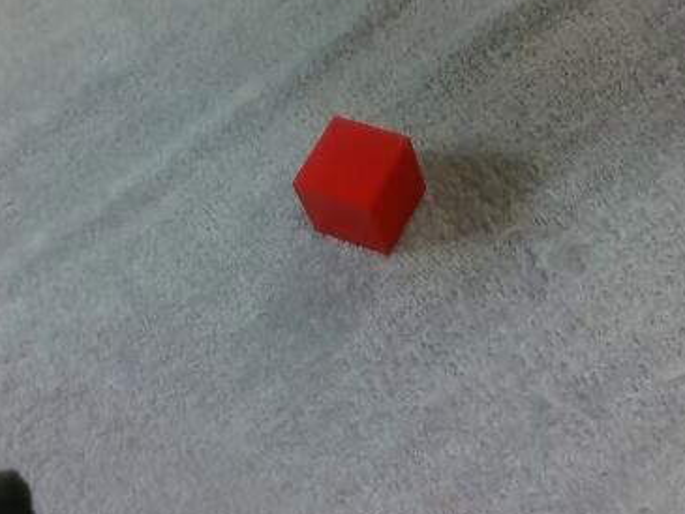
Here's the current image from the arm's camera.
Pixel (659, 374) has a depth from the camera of 45.6 cm.
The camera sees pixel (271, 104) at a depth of 55.7 cm.
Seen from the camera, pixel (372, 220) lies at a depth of 48.0 cm.
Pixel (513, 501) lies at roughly 43.7 cm from the camera.
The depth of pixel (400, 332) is 48.8 cm.
